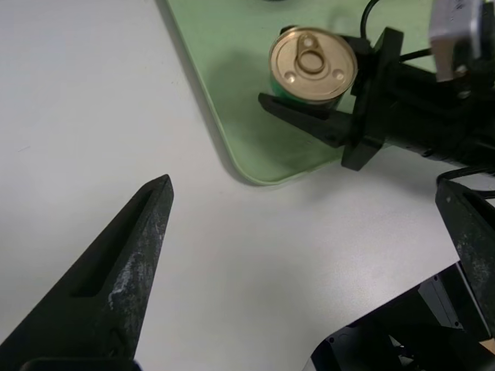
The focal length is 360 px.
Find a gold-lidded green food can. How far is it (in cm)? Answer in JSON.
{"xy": [313, 65], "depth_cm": 26.9}
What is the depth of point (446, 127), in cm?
25.3
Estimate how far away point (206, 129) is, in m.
0.316
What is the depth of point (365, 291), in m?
0.335
